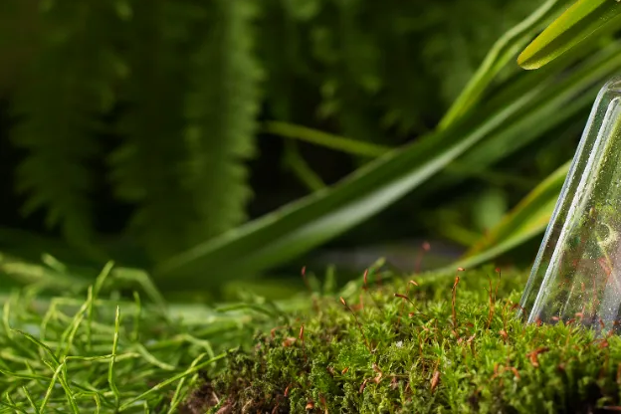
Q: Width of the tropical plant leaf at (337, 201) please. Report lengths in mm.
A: 18 millimeters
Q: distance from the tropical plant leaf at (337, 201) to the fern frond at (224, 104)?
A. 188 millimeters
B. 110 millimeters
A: A. 188 millimeters
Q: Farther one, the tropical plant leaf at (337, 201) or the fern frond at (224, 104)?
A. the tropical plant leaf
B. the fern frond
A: B. the fern frond
